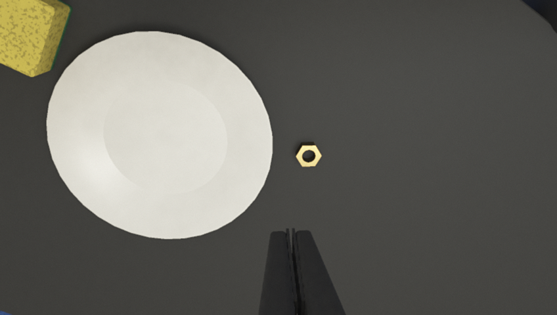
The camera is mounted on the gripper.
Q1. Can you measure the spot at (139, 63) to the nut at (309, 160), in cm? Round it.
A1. about 22 centimetres

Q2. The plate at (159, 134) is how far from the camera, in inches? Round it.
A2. about 17 inches

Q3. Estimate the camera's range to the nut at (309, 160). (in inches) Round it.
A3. about 18 inches

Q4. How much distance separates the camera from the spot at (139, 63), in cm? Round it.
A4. about 40 centimetres

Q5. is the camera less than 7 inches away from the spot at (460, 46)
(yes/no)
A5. no

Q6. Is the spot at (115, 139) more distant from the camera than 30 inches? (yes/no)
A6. no

